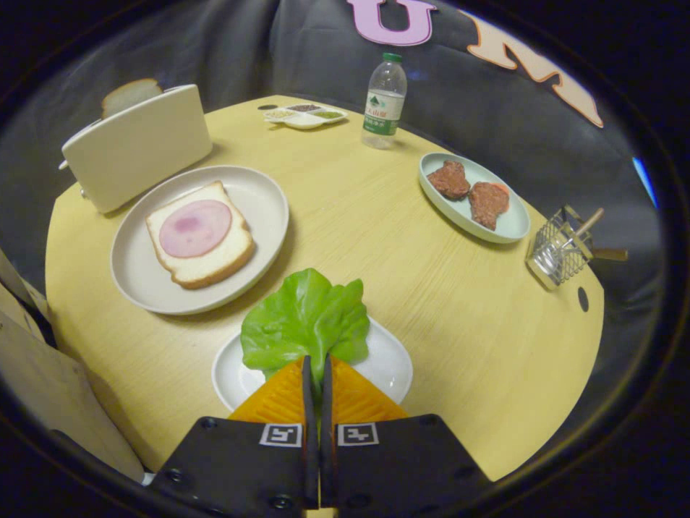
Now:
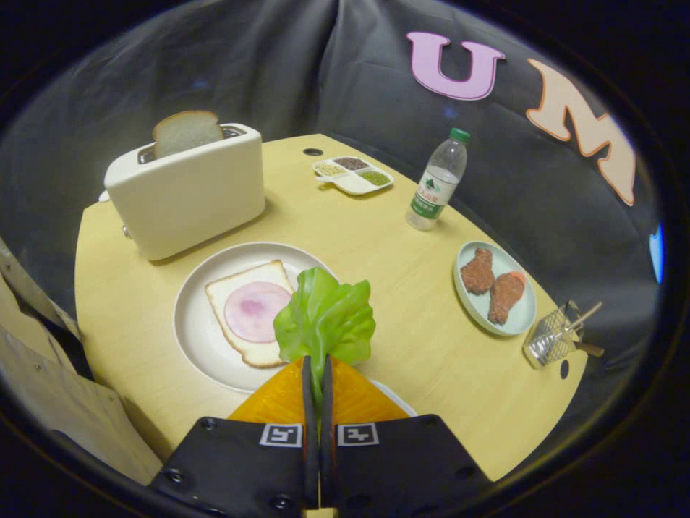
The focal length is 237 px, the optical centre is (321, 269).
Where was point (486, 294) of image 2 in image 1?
[464, 200]
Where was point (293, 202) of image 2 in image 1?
[243, 143]
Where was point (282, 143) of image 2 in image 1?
[238, 106]
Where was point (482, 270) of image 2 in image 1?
[454, 178]
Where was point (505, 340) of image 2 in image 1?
[501, 250]
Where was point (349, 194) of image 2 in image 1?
[300, 128]
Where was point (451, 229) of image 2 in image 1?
[414, 149]
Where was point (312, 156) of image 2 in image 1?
[266, 110]
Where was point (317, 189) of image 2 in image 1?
[268, 130]
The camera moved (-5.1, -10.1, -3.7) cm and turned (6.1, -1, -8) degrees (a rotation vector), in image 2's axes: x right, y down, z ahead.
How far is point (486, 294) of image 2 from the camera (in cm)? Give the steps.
In image 1: (464, 200)
Lens distortion: too large to triangulate
Depth by eye ≈ 33.8 cm
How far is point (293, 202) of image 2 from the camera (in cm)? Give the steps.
In image 1: (243, 143)
Lens distortion: too large to triangulate
Depth by eye ≈ 43.6 cm
